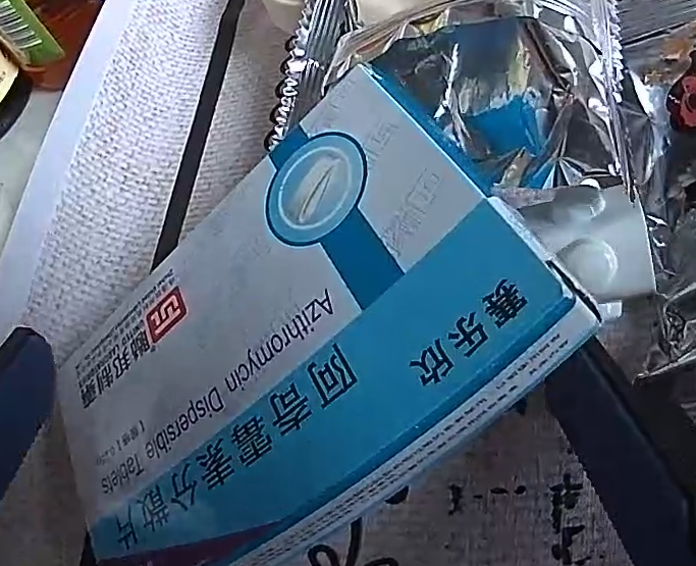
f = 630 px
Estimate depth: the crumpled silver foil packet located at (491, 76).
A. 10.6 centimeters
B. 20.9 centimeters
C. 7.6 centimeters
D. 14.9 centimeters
A
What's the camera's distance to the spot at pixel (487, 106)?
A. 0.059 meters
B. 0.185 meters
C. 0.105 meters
C
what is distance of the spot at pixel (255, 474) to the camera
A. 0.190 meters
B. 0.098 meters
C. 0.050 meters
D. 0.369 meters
B
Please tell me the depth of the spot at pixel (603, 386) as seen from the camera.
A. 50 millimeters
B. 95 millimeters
B
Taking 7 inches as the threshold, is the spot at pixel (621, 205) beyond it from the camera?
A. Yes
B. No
B
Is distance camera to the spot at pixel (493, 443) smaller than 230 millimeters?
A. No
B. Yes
B
